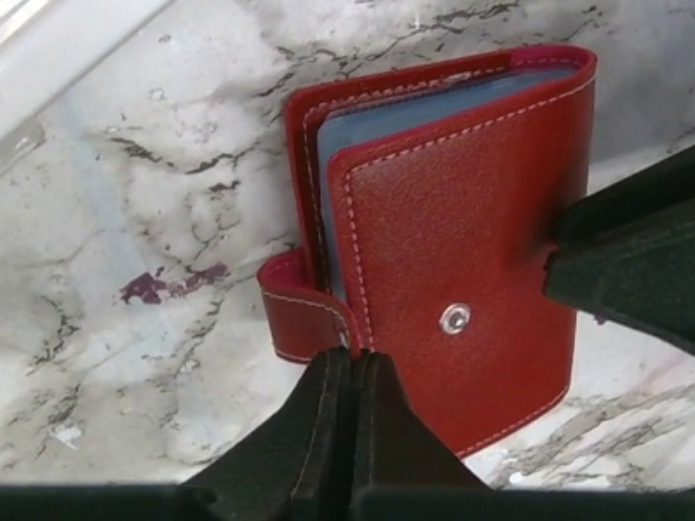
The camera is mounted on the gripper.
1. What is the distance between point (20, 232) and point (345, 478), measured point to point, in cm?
Straight line: 9.9 cm.
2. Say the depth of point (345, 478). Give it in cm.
Estimated at 8.7 cm.
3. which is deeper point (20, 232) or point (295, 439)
Point (20, 232), I'd say.
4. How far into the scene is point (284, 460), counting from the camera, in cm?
It's roughly 8.7 cm from the lens.
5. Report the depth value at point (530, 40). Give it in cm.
The camera is 16.9 cm from point (530, 40).
